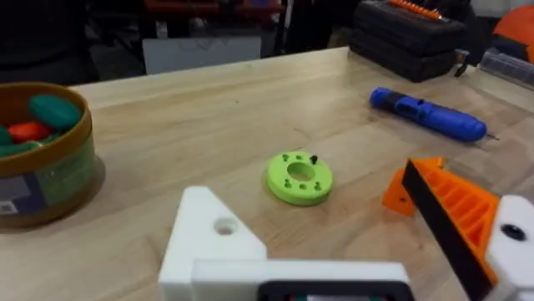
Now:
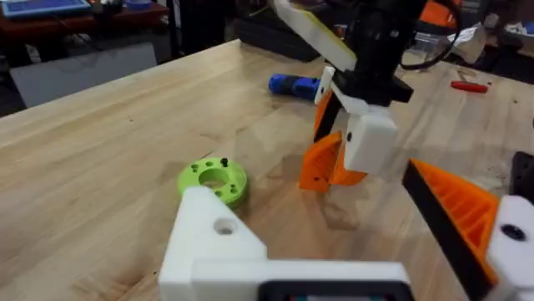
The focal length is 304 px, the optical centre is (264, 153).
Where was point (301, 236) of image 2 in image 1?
[375, 250]
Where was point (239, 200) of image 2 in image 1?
[320, 198]
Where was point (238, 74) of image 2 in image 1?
[341, 80]
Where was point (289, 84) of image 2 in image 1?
[392, 100]
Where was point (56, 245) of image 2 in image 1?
[161, 190]
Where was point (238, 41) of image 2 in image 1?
[346, 49]
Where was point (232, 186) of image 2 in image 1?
[317, 183]
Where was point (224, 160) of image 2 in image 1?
[314, 157]
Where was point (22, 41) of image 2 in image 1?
[156, 18]
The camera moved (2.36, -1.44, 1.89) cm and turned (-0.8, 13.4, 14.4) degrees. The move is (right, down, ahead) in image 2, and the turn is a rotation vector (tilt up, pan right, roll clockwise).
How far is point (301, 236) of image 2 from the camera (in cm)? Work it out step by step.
In image 1: (375, 250)
Lens distortion: small
Corrected for the turn = (375, 250) rotated by (0.8, -13.4, -14.4) degrees = (318, 219)
Parallax in x = 318 - 301 = 17 px
Pixels from centre = 318 - 264 = 54 px
Depth = (focal length * move right - pixels from centre * move ahead) / parallax = (304 * 2.36 - 54 * 1.89) / 17 = (717.44 - 102.06) / 17 = 615.38 / 17 = 36.2 cm
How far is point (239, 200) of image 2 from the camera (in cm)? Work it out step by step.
In image 1: (320, 198)
Lens distortion: small
Corrected for the turn = (320, 198) rotated by (0.8, -13.4, -14.4) degrees = (258, 187)
Parallax in x = 258 - 239 = 19 px
Pixels from centre = 258 - 264 = -6 px
Depth = (focal length * move right - pixels from centre * move ahead) / parallax = (304 * 2.36 - (-6) * 1.89) / 19 = (717.44 - (-11.34)) / 19 = 728.78 / 19 = 38.4 cm
